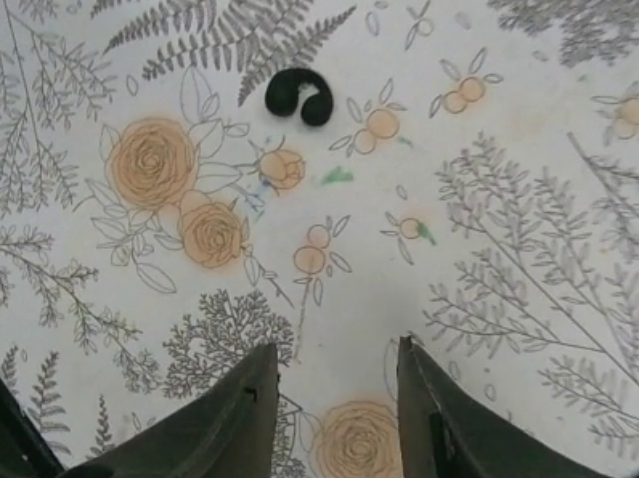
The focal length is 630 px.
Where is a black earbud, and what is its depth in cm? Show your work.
Position in the image: (286, 85)
Edge pixels: (268, 84), (332, 104)
Size in the image = sqrt((332 - 268)^2 + (104 - 84)^2) = 67 px
Actual size ≈ 2.6 cm
Distance from the camera = focal length * actual size / size in the image = 630 * 2.6 / 67 = 24.4 cm
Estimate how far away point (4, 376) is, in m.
0.28
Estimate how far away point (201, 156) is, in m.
0.26
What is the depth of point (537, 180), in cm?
23.8
